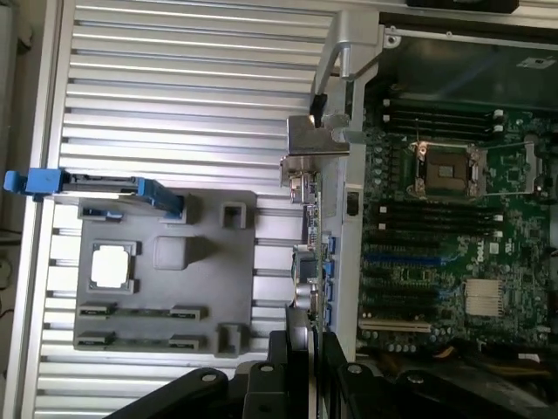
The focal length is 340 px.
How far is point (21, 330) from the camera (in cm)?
42.9
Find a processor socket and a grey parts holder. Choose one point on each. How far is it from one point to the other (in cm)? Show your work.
Processor socket: pixel (448, 174), depth ≈ 43.8 cm
Grey parts holder: pixel (169, 290), depth ≈ 43.1 cm
Difference in the image plane ≈ 38.5 cm
Depth difference = 43.8 - 43.1 = 0.7 cm
Distance = √(difference in the image plane² + depth difference²) = √(38.5² + 0.7²) = 38.5 cm
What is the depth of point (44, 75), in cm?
44.9
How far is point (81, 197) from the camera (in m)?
0.299
